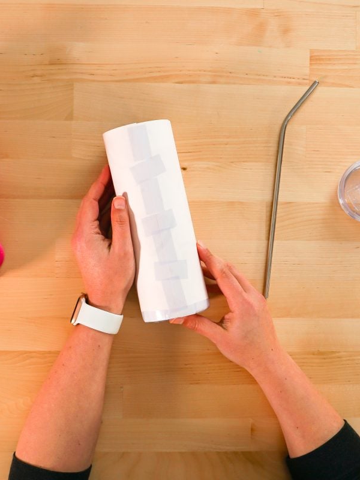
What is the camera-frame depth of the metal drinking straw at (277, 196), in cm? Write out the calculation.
Edges: (314, 80), (263, 294)
True size parallel to the image plane ≈ 34.9 cm
Apparent size = sqrt((314 - 263)^2 + (294 - 80)^2) = 220 px
Focal length ≈ 440 px
Depth = focal length * true size / apparent size = 440 * 34.9 / 220 = 69.8 cm
